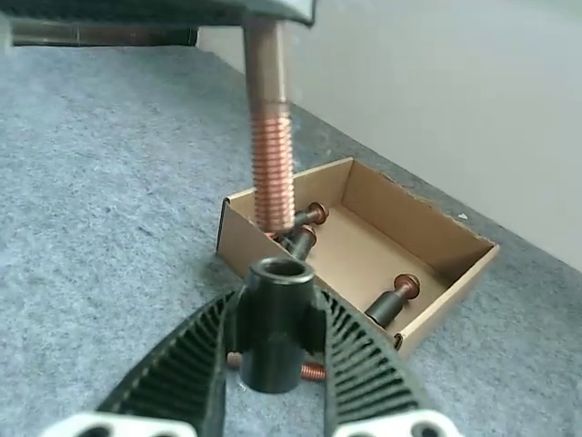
> In the picture, is the box at (383,232) further left or further right than the copper bolt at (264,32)?
right
> In this photo, which way must the box at (383,232) travel vertically to reach the copper bolt: up or down?
up
> If a person carried the copper bolt to the box at (383,232), would they be moving it farther from the camera or closer to the camera?
farther
